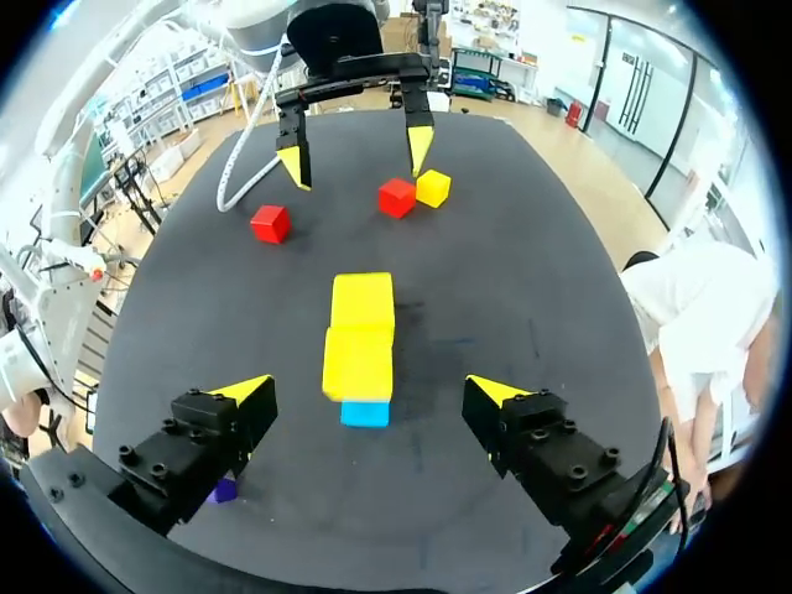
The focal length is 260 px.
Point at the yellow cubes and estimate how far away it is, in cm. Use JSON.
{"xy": [360, 332], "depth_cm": 11.9}
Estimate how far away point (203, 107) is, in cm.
283.6
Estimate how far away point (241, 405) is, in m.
0.073
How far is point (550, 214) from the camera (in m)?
0.294
